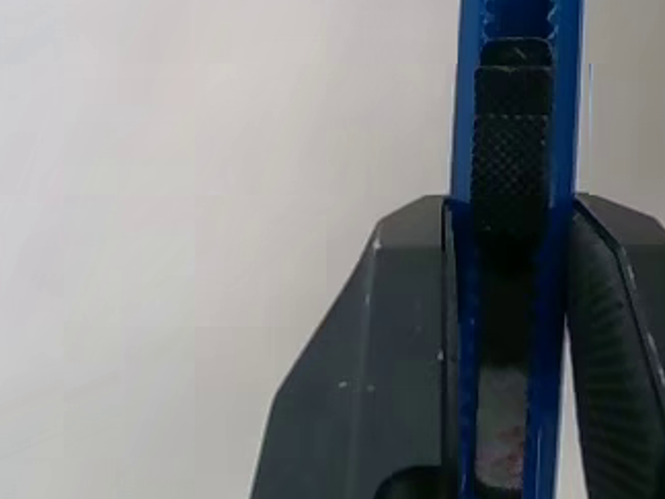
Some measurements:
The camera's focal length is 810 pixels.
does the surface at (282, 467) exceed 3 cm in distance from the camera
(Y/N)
Y
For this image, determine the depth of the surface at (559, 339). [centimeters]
9.2
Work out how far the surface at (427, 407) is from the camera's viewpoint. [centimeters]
6.4
